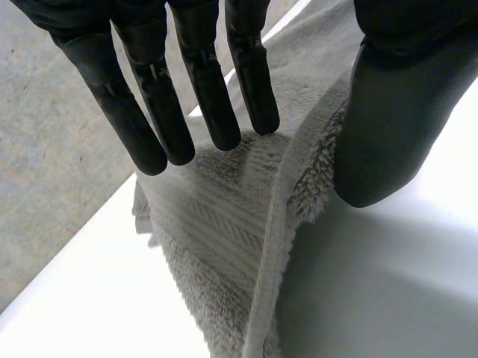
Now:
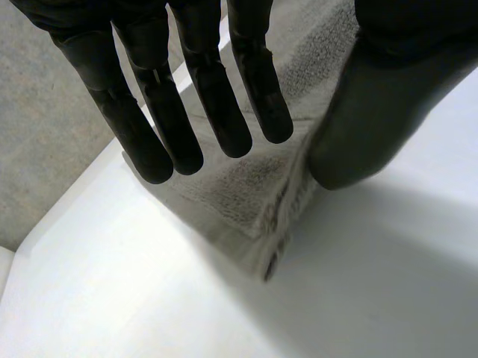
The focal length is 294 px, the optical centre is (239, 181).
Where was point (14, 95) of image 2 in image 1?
[4, 165]
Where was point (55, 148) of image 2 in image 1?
[42, 217]
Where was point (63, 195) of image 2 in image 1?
[47, 265]
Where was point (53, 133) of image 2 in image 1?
[41, 201]
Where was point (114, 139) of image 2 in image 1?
[104, 205]
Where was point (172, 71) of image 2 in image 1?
hidden
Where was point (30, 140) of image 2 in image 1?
[16, 209]
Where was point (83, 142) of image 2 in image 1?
[71, 209]
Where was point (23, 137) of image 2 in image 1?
[9, 206]
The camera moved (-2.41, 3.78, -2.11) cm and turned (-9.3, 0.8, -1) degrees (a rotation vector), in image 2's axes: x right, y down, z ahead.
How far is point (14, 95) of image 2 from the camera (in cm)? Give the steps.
Match in image 1: (4, 165)
Lens distortion: small
With the camera's turn undone = (4, 165) rotated by (9.3, -0.8, 1) degrees = (-8, 111)
Disparity in x = -8 - 14 = -22 px
Pixels from centre = -8 - 239 = -247 px
Depth = (focal length × move right - pixels from centre × move ahead) / disparity = (294 × (-2.41) - (-247) × (-2.11)) / (-22) = (-708.54 - 521.17) / (-22) = -1229.71 / (-22) = 55.9 cm
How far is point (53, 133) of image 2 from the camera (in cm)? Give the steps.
Match in image 1: (41, 201)
Lens distortion: small
With the camera's turn undone = (41, 201) rotated by (9.3, -0.8, 1) degrees = (34, 150)
Disparity in x = 34 - 53 = -19 px
Pixels from centre = 34 - 239 = -205 px
Depth = (focal length × move right - pixels from centre × move ahead) / disparity = (294 × (-2.41) - (-205) × (-2.11)) / (-19) = (-708.54 - 432.55) / (-19) = -1141.09 / (-19) = 60.1 cm
